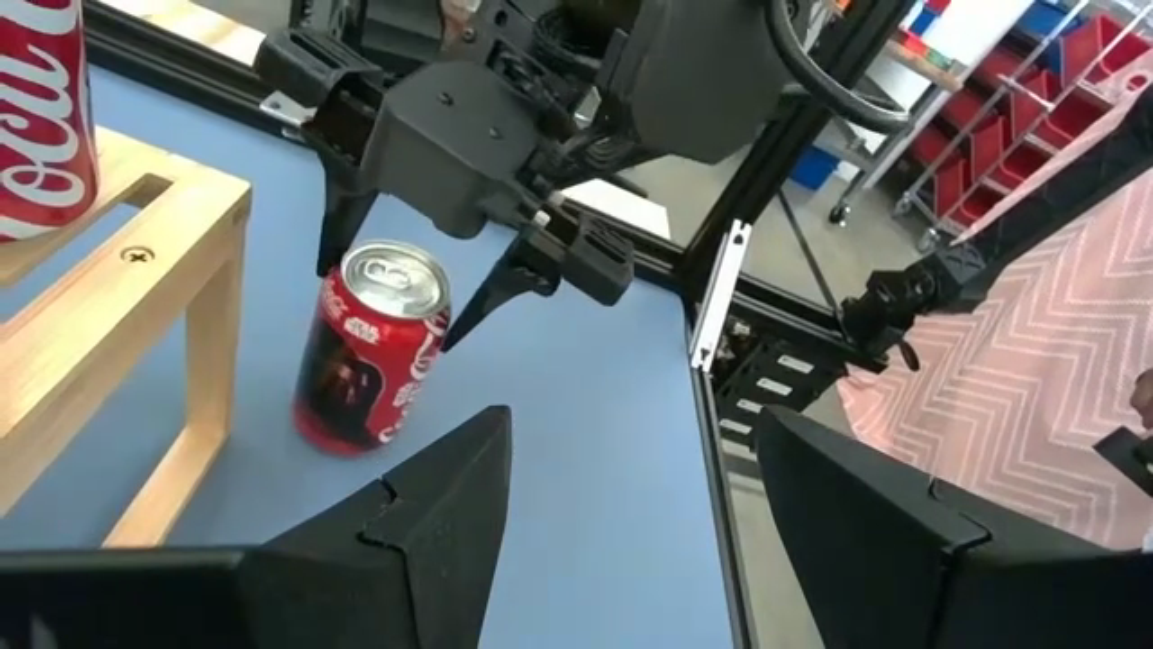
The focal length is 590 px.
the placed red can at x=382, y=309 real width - 6.4 cm
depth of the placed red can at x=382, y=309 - 27.7 cm
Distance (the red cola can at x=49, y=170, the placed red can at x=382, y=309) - 13.7 cm
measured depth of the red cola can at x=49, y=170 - 15.3 cm
